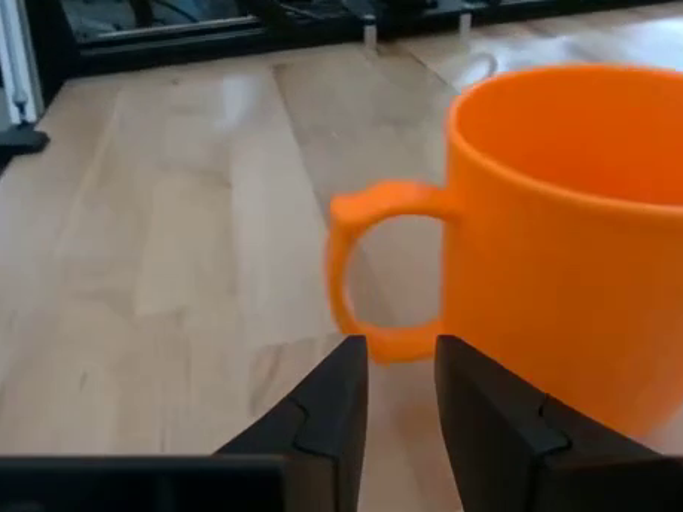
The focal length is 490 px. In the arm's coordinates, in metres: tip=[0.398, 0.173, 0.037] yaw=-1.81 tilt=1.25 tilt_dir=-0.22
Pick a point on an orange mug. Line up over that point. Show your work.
Orange mug: pixel (639, 180)
Spot straight below the gripper: (408, 480)
Offset right in the picture ≈ 0.078 m
Offset up in the picture ≈ 0.063 m
Picture right, in the arm's axes = (cos(yaw), sin(yaw)) = (cos(-1.81), sin(-1.81)) = (-0.237, -0.972)
Picture up, in the arm's axes = (-sin(yaw), cos(yaw)) = (0.972, -0.237)
Move = offset right × picture right + offset up × picture up = 0.078 × (-0.237, -0.972) + 0.063 × (0.972, -0.237) = (0.043, -0.091) m
Target = tip + move = (0.398, 0.173) + (0.043, -0.091) = (0.441, 0.082) m
Length of the move = √(0.043² + (-0.091)²) = 0.101 m
Lined up to begin with (within 0.02 m)? 0.101 ≥ 0.02, so no
